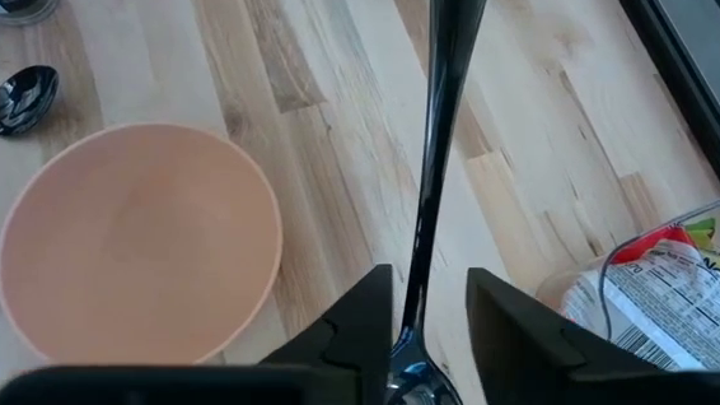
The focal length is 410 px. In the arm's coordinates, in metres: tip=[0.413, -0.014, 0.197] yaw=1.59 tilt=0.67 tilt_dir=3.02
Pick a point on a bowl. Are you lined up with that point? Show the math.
Bowl: pixel (140, 245)
Going straight down, the gripper lands at: (374, 322)
Error right in the image ≈ -0.165 m
Error up in the image ≈ 0.048 m
Image right, in the arm's axes = (cos(yaw), sin(yaw)) = (cos(1.59), sin(1.59)) = (-0.019, 1.000)
Image up, in the arm's axes = (-sin(yaw), cos(yaw)) = (-1.000, -0.019)
Move = error right * image right + error up * image up = -0.165 * (-0.019, 1.000) + 0.048 * (-1.000, -0.019) = (-0.045, -0.166) m
New position = tip + move = (0.413, -0.014) + (-0.045, -0.166) = (0.368, -0.180) m
Length of the move = sqrt((-0.045)^2 + (-0.166)^2) = 0.172 m
Lined up (within 0.02 m)? 0.172 >= 0.02, so no
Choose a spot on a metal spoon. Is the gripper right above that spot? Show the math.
Metal spoon: pixel (20, 101)
Going straight down, the gripper lands at: (374, 322)
Error right in the image ≈ -0.262 m
Error up in the image ≈ 0.149 m
Image right, in the arm's axes = (cos(yaw), sin(yaw)) = (cos(1.59), sin(1.59)) = (-0.019, 1.000)
Image up, in the arm's axes = (-sin(yaw), cos(yaw)) = (-1.000, -0.019)
Move = error right * image right + error up * image up = -0.262 * (-0.019, 1.000) + 0.149 * (-1.000, -0.019) = (-0.144, -0.265) m
New position = tip + move = (0.413, -0.014) + (-0.144, -0.265) = (0.269, -0.279) m
Length of the move = sqrt((-0.144)^2 + (-0.265)^2) = 0.302 m
Lined up (within 0.02 m)? 0.302 >= 0.02, so no
